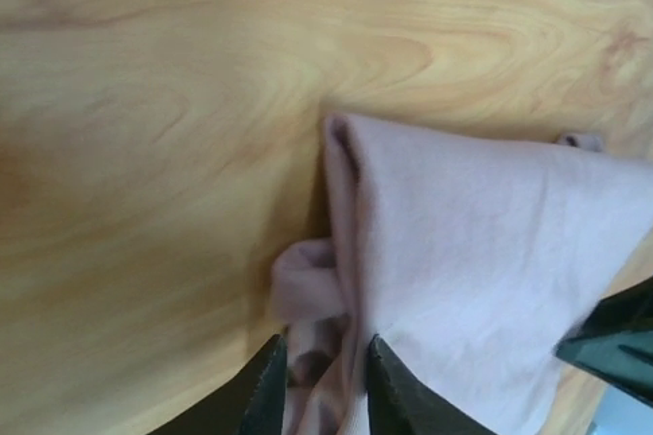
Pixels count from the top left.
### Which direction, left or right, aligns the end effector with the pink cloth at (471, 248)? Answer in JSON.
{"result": "right"}

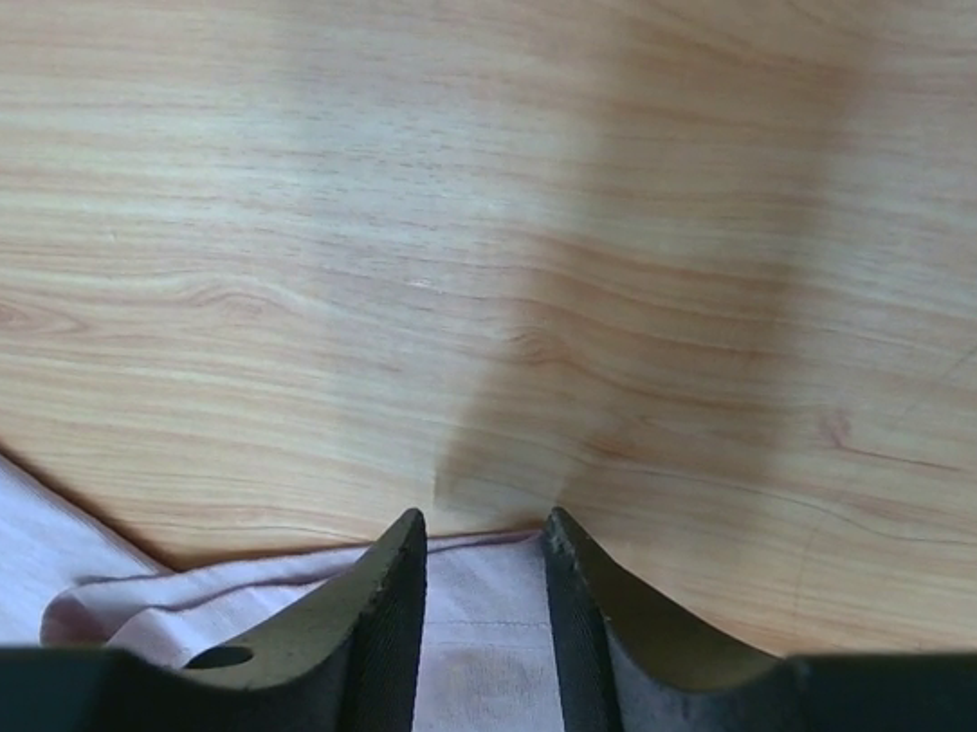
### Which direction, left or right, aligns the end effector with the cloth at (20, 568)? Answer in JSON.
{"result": "left"}

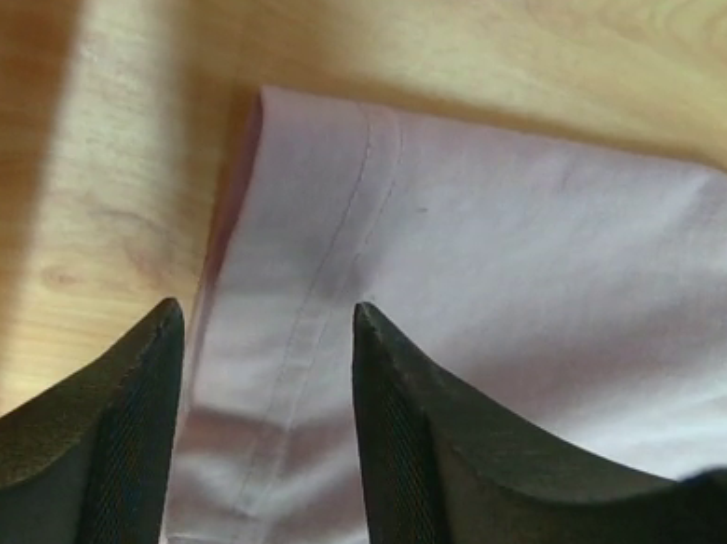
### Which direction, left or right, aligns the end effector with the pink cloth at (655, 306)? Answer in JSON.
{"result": "right"}

